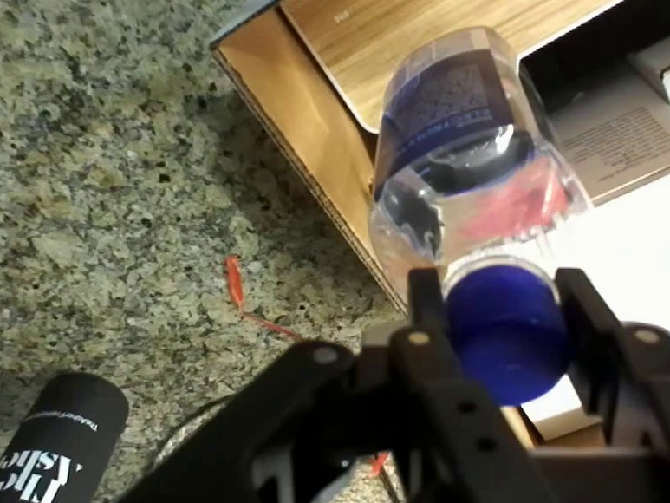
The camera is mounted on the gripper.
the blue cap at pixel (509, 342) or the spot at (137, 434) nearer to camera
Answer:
the blue cap at pixel (509, 342)
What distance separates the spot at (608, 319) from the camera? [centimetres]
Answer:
about 13.5 centimetres
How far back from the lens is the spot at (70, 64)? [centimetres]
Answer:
about 38.8 centimetres
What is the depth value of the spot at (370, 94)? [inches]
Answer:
about 13.1 inches
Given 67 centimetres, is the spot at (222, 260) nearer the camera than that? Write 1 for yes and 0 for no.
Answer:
1
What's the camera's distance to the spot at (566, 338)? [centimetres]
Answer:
about 14.5 centimetres
